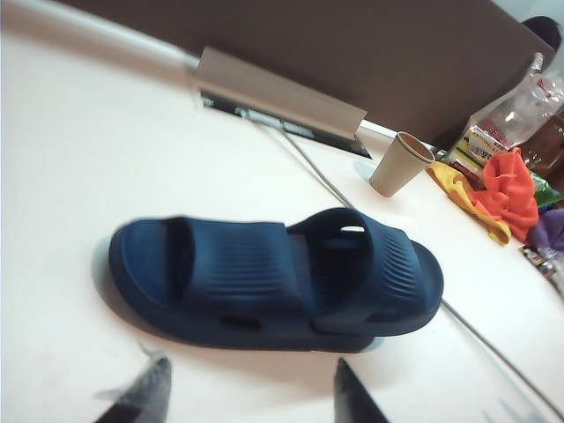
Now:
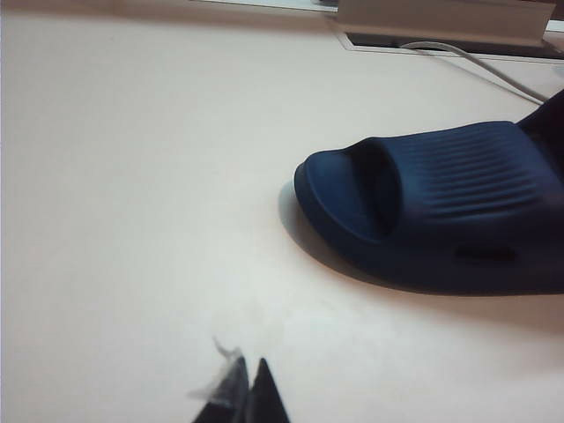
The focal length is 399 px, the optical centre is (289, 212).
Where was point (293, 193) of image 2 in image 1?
[109, 247]
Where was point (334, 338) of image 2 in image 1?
[112, 382]
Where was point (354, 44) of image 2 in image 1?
[205, 105]
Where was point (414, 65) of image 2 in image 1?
[249, 138]
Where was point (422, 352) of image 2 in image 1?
[179, 394]
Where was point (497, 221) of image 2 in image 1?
[252, 302]
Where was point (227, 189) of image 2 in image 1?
[45, 235]
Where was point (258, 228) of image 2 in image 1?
[67, 278]
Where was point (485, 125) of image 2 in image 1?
[266, 224]
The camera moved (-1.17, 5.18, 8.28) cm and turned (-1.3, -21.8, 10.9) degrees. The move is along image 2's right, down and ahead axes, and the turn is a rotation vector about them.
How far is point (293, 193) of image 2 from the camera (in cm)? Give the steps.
Same point in image 1: (109, 247)
Lens distortion: small
Corrected for the turn = (109, 247) rotated by (1.3, 21.8, -10.9) degrees = (279, 252)
Shift in y = 252 - 193 = 59 px
Pixels from centre = 252 - 212 = 40 px
Depth = (focal length × move down - pixels from centre × move ahead) / shift = (399 × 5.18 - 40 × 8.28) / 59 = (2066.82 - 331.2) / 59 = 1735.62 / 59 = 29.4 cm
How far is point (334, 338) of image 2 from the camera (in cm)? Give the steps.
Same point in image 1: (112, 382)
Lens distortion: small
Corrected for the turn = (112, 382) rotated by (1.3, 21.8, -10.9) degrees = (305, 374)
Shift in y = 374 - 338 = 36 px
Pixels from centre = 374 - 212 = 162 px
Depth = (focal length × move down - pixels from centre × move ahead) / shift = (399 × 5.18 - 162 × 8.28) / 36 = (2066.82 - 1341.36) / 36 = 725.46 / 36 = 20.2 cm
